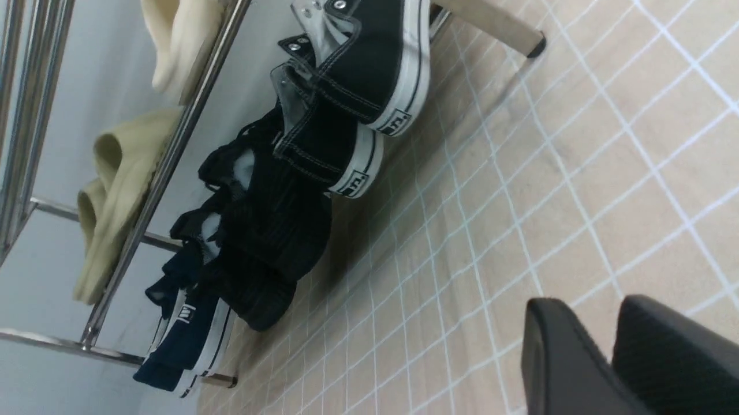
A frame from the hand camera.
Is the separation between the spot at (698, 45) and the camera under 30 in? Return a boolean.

True

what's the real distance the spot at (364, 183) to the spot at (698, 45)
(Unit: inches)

Around 12.0 in.

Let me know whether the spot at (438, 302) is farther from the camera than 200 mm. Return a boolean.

True

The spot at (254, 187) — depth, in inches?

Around 21.3 in.

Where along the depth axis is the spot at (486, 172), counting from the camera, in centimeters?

Around 41.2 cm.

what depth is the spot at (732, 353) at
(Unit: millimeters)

Around 91 mm.

